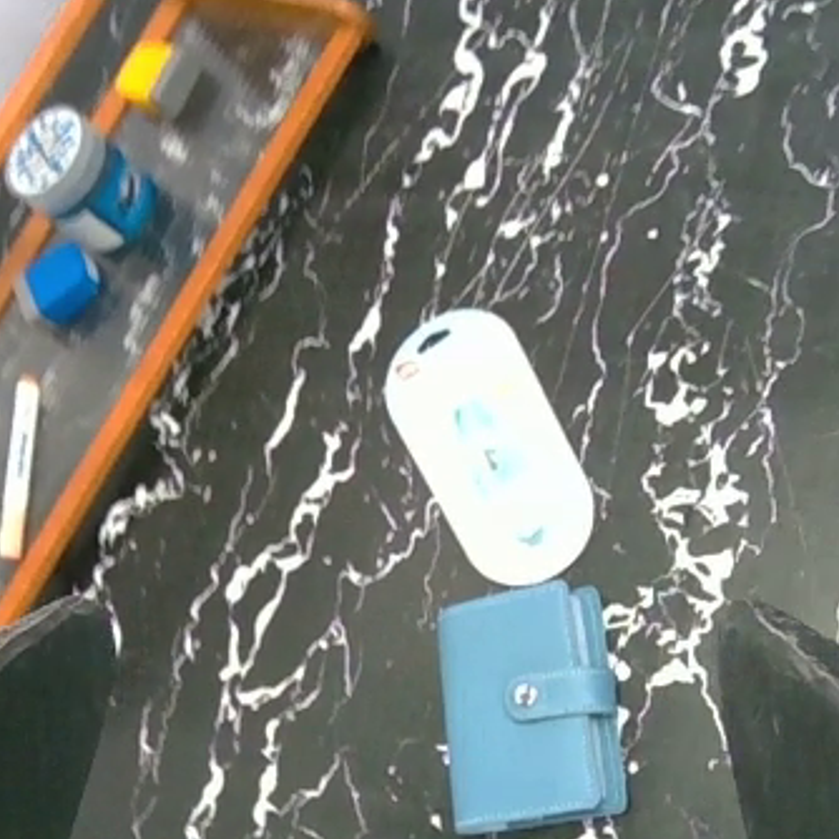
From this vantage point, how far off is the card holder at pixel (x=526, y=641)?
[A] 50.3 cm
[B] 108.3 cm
A
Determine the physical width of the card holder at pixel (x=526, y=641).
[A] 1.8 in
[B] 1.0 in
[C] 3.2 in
C
